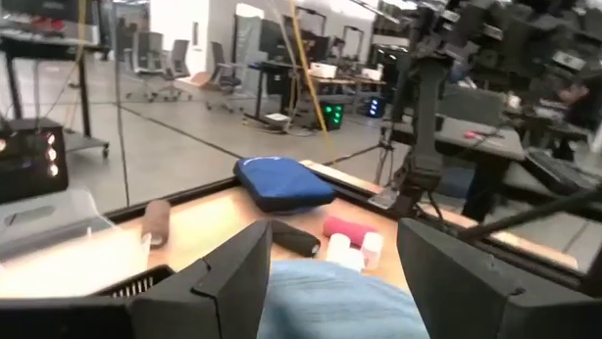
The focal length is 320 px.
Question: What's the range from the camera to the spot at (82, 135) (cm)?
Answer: It's about 318.7 cm away.

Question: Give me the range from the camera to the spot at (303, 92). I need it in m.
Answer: The depth is 4.940 m.

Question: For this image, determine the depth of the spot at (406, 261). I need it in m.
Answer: Somewhere near 0.098 m.

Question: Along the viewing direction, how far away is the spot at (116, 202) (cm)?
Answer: About 231.6 cm.

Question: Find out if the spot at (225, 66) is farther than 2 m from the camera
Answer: Yep.

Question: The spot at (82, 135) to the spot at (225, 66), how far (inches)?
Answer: That's roughly 104.0 in.

